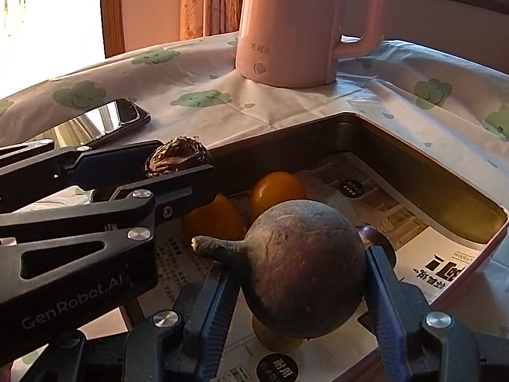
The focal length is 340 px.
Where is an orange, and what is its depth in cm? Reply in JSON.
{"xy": [274, 188], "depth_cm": 19.8}
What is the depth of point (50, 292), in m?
0.060
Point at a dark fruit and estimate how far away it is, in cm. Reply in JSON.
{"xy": [299, 263], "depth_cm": 9.6}
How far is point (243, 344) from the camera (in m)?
0.146
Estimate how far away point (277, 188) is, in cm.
19.8
